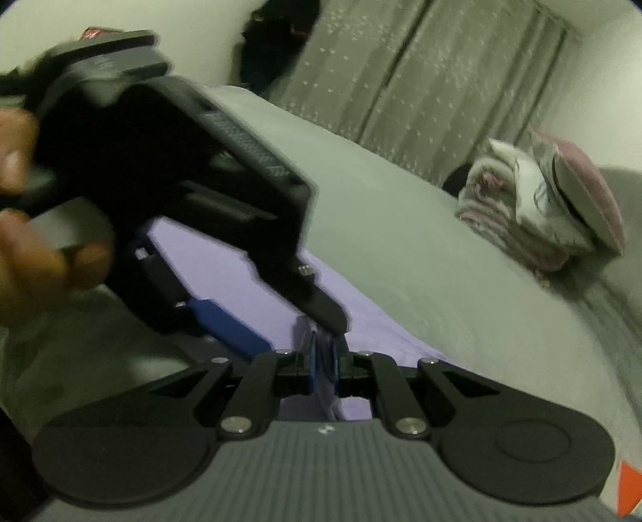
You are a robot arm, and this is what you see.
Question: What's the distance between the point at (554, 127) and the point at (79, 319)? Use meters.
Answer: 2.707 meters

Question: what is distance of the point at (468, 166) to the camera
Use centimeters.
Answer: 175.9 centimeters

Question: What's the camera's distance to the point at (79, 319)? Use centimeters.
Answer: 12.5 centimeters

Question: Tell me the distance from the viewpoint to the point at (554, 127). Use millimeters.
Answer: 1630 millimeters

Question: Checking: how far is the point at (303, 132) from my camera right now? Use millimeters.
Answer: 1043 millimeters

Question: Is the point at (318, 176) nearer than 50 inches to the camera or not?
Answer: yes

